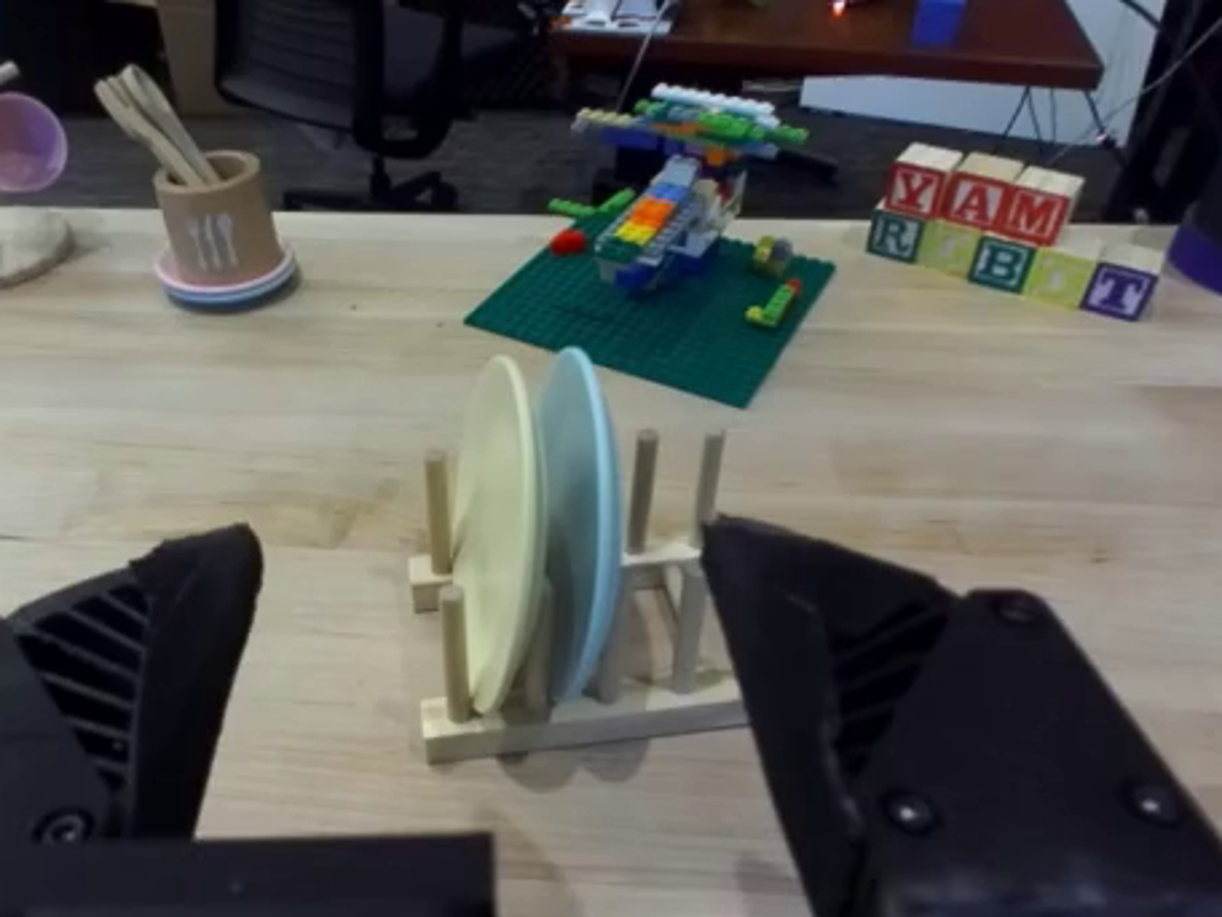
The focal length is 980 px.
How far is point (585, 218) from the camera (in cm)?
62.2
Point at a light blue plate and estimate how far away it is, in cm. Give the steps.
Location: (585, 534)
Edges: (573, 349), (589, 679)
Apparent size = sqrt((589 - 573)^2 + (679 - 349)^2) = 330 px
Real size: about 10.1 cm
Depth = focal length * real size / apparent size = 980 * 10.1 / 330 = 30.0 cm
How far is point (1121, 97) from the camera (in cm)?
269.5
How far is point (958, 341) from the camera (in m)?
0.517
